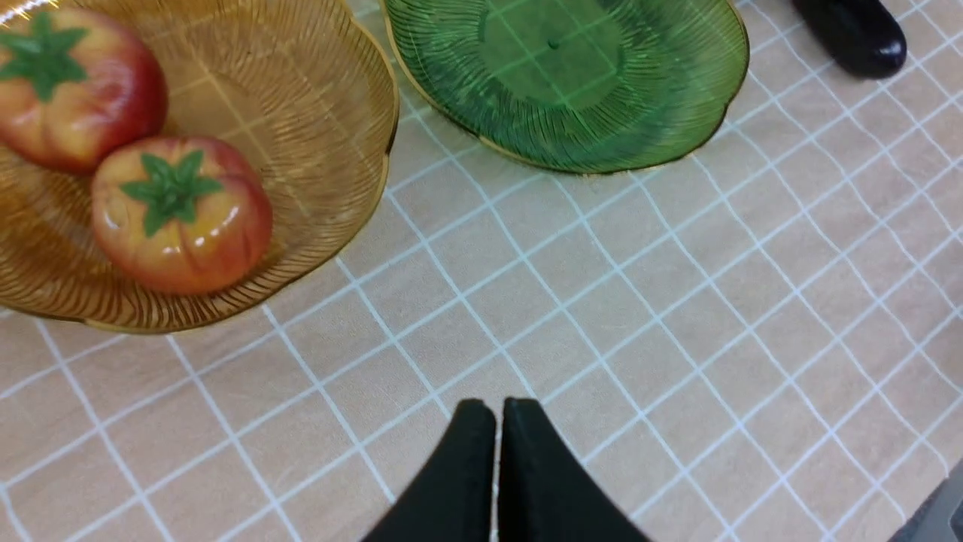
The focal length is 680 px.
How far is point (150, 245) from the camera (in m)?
0.309
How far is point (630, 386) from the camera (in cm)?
40.2
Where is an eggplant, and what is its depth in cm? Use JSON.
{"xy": [850, 29], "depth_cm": 49.9}
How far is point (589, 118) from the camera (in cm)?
45.8
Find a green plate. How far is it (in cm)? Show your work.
Location: (565, 83)
Edges: (414, 86), (739, 86)
Apparent size = 739 − 414 = 325 px
True size ≈ 21.2 cm
Depth = focal length × true size ÷ apparent size = 680 × 21.2 ÷ 325 = 44.4 cm
